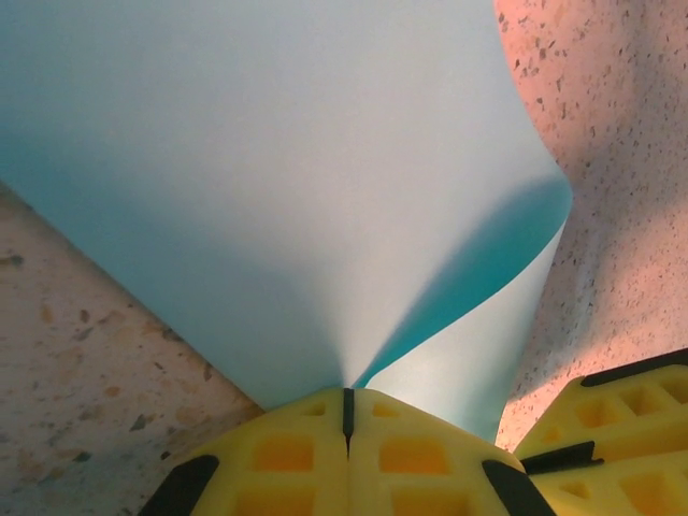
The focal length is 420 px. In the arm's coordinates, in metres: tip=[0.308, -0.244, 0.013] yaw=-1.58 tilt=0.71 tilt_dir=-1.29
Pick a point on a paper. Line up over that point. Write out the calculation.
Paper: pixel (318, 183)
Spot straight below the gripper: (341, 404)
Error right in the image: about -0.005 m
Error up in the image: about 0.050 m
Image right, in the arm's axes = (cos(yaw), sin(yaw)) = (cos(-1.58), sin(-1.58)) = (-0.009, -1.000)
Image up, in the arm's axes = (-sin(yaw), cos(yaw)) = (1.000, -0.009)
Move = error right * image right + error up * image up = -0.005 * (-0.009, -1.000) + 0.050 * (1.000, -0.009) = (0.050, 0.005) m
New position = tip + move = (0.308, -0.244) + (0.050, 0.005) = (0.358, -0.239) m
Distance to move = sqrt(0.050^2 + 0.005^2) = 0.050 m
Already lined up (within 0.02 m)? 0.050 >= 0.02, so no
